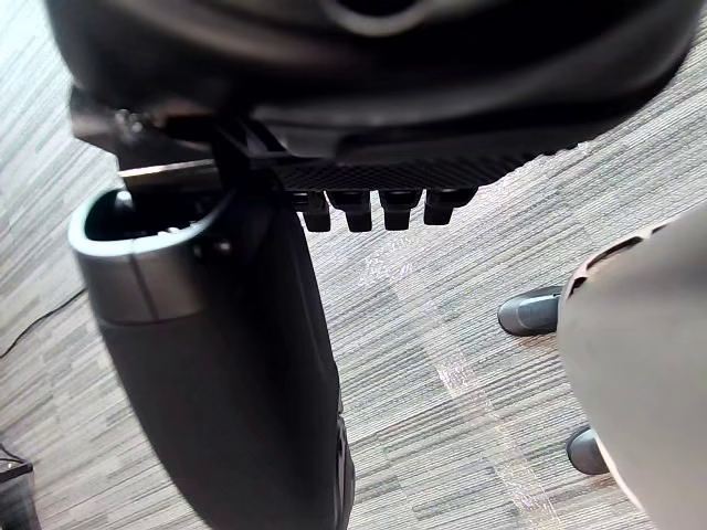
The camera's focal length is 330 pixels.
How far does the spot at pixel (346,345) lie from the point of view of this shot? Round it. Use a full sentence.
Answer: The spot at pixel (346,345) has a depth from the camera of 24 inches.
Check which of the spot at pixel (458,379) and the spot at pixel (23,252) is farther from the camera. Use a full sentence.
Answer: Seen from the camera, of the spot at pixel (458,379) and the spot at pixel (23,252) the further one is the spot at pixel (23,252).
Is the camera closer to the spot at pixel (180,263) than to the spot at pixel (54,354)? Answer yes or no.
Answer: Yes
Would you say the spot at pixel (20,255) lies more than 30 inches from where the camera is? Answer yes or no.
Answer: Yes
